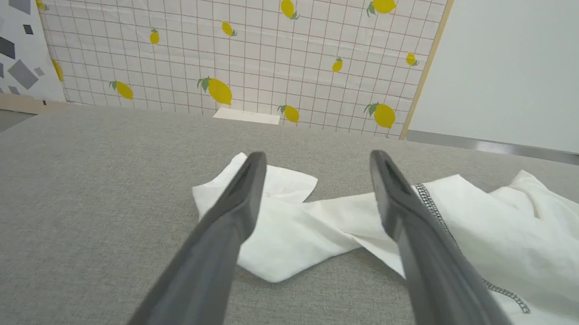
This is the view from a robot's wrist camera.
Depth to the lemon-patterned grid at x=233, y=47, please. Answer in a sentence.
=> The camera is separated from the lemon-patterned grid at x=233, y=47 by 86.1 centimetres.
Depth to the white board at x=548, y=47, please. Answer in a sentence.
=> The camera is separated from the white board at x=548, y=47 by 91.2 centimetres.
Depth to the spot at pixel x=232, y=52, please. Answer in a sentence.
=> The camera is separated from the spot at pixel x=232, y=52 by 87.2 centimetres.
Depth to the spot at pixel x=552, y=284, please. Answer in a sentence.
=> The camera is separated from the spot at pixel x=552, y=284 by 20.7 centimetres.
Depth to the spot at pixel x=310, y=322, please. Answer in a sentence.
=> The camera is separated from the spot at pixel x=310, y=322 by 20.3 centimetres.
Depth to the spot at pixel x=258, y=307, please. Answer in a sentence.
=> The camera is separated from the spot at pixel x=258, y=307 by 20.8 centimetres.
